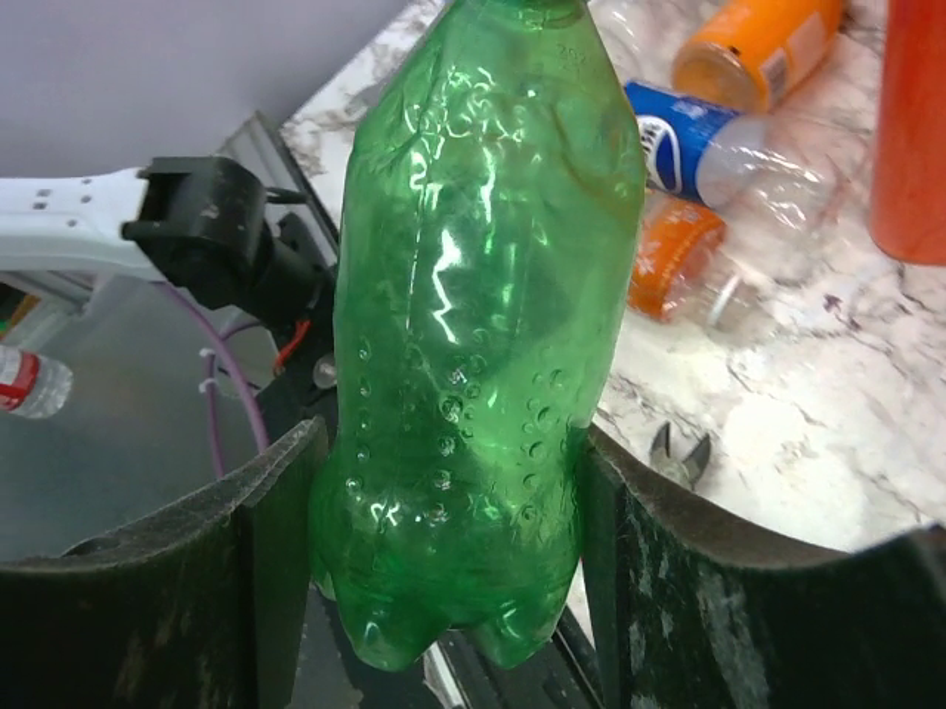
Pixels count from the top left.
(1) If you had to point to where the orange-tinted bottle near (908,206) is, would you point right or left of centre?
Solution: right
(2) Would a robot be mistaken if it reported that the orange label near (685,232) appears left of the orange-tinted bottle near (908,206) in the camera image?
Solution: no
(3) Which half of a non-mirrored copy of this photo contains the blue label near (677,124), right or left?
Solution: right
(4) Looking from the bottom of the picture upward, is the blue label near (677,124) seen earlier than the orange label near (685,232)?
Solution: no
(5) Hit the blue label near (677,124) from its right side, as seen in the image: would it move toward the picture's middle?
Solution: yes
